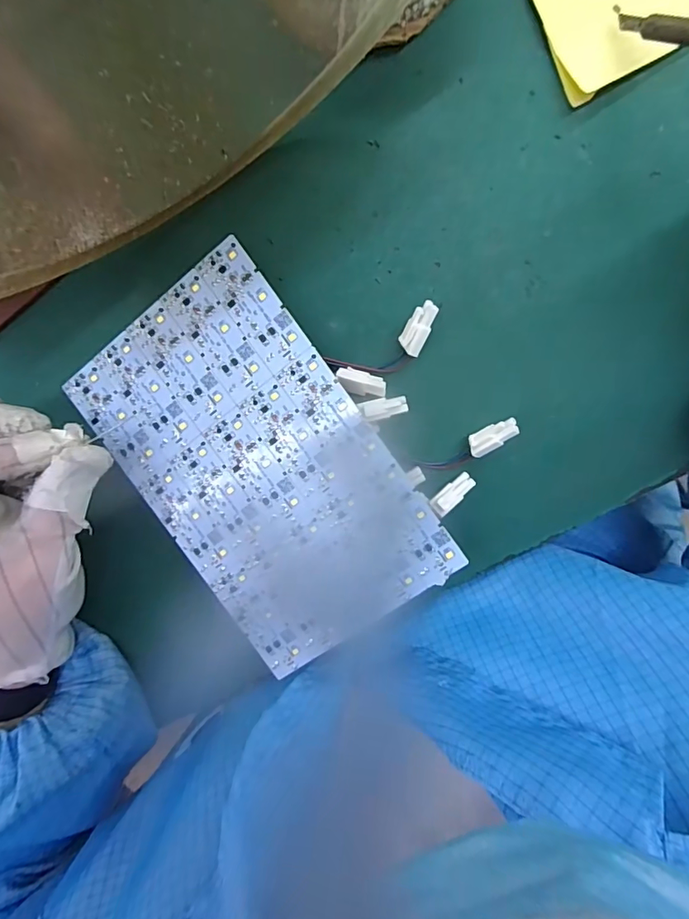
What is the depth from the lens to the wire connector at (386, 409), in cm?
23.3
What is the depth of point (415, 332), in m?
0.223
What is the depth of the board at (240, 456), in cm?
23.7
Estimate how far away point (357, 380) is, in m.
0.229
